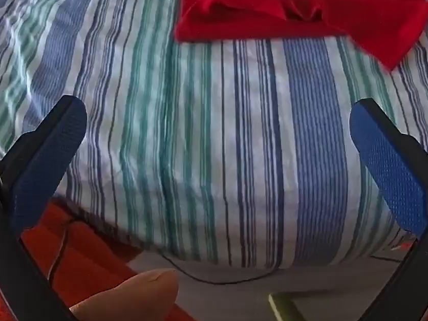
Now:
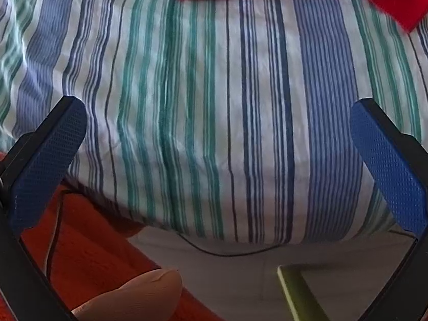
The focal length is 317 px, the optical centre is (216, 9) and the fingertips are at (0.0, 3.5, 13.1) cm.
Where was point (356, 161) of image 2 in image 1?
[341, 188]
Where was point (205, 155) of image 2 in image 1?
[201, 184]
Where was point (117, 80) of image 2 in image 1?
[119, 115]
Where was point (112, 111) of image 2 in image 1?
[115, 143]
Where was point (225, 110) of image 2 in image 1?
[220, 143]
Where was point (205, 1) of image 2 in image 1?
[202, 44]
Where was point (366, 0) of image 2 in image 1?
[350, 43]
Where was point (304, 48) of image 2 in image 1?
[293, 87]
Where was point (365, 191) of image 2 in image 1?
[351, 216]
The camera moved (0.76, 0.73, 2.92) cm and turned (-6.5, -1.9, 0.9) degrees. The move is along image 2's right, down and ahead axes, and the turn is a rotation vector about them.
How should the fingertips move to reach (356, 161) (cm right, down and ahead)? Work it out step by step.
Same point in image 1: (341, 188)
Lens distortion: too large to triangulate
Depth by eye ~ 24.6 cm
Right of the camera ~ 12.8 cm
Down from the camera ~ 13.9 cm
From the fingertips = (right, down, depth) - fingertips = (12.8, 13.9, 24.6) - (0.0, 3.5, 13.1) = (12.8, 10.4, 11.5) cm
If I closed now, would that point be between the fingertips? no
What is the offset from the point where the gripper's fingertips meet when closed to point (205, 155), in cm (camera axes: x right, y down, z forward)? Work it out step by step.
Same point in image 1: (201, 184)
Lens distortion: too large to triangulate
Depth by eye ~ 26.7 cm
Right of the camera ~ -1.0 cm
Down from the camera ~ 13.3 cm
From the fingertips = (right, down, depth) - fingertips = (-1.0, 13.3, 26.7) - (0.0, 3.5, 13.1) = (-1.0, 9.8, 13.6) cm
If I closed now, would that point be between the fingertips? no
